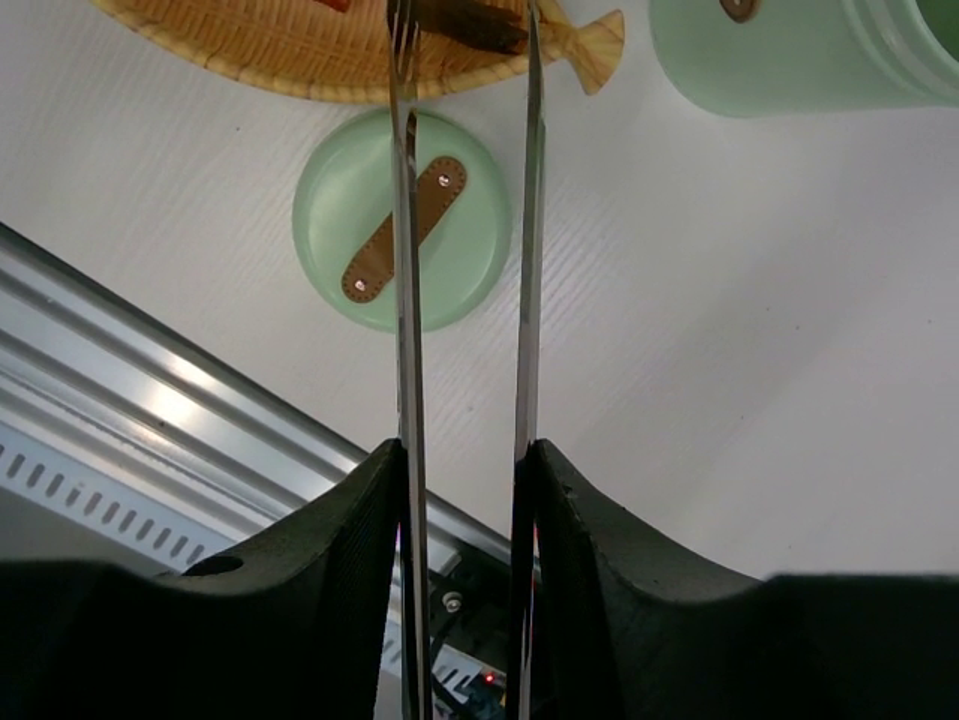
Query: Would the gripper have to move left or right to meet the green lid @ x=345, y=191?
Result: left
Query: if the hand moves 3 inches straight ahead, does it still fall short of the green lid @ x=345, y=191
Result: yes
